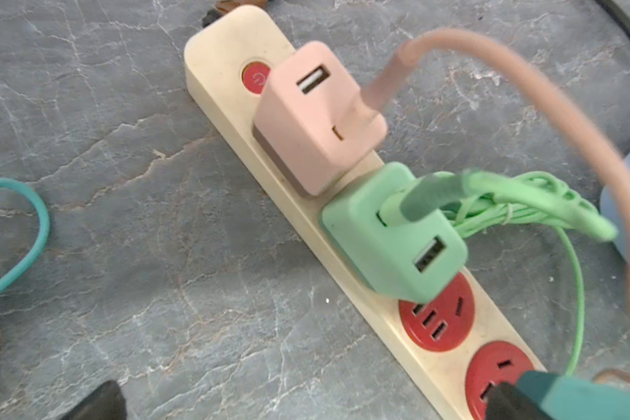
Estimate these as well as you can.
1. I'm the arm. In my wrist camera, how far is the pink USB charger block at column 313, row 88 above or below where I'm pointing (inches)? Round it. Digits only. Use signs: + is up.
2
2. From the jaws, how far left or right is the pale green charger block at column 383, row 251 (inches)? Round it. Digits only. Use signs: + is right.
1
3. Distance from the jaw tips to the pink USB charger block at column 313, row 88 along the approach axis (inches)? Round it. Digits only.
2
